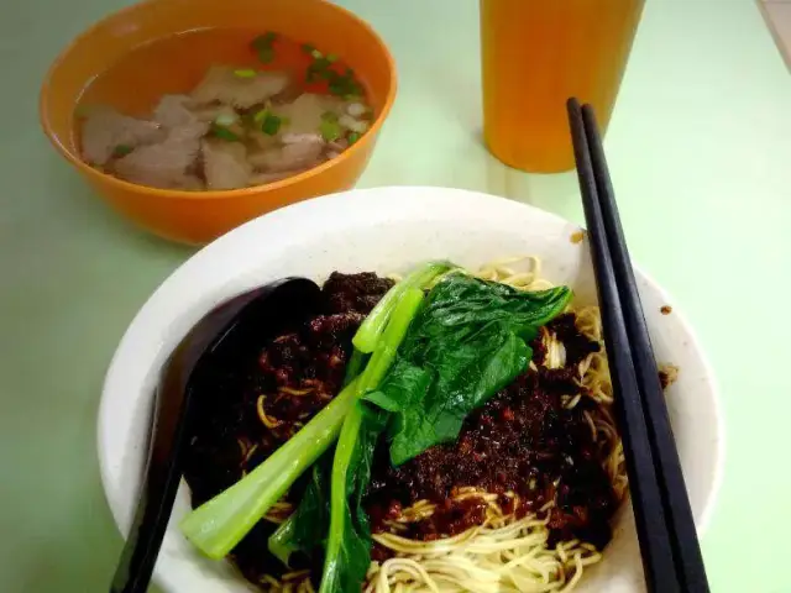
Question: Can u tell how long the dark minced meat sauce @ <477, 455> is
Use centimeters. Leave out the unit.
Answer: 12.0

